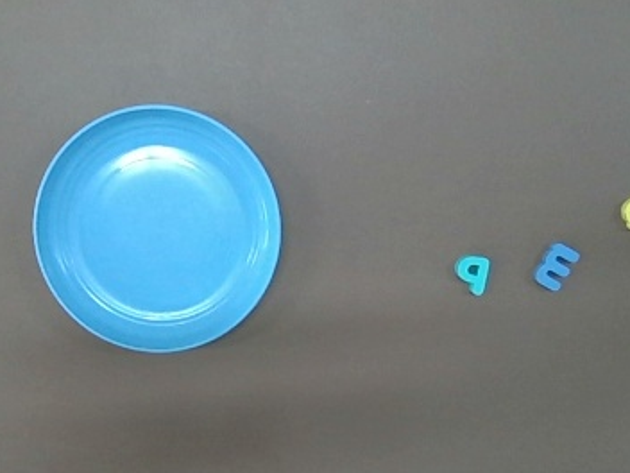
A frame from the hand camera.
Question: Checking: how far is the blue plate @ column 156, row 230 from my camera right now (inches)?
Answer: I'd estimate 22.5 inches.

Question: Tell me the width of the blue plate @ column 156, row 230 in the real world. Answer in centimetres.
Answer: That'd be about 19.8 centimetres.

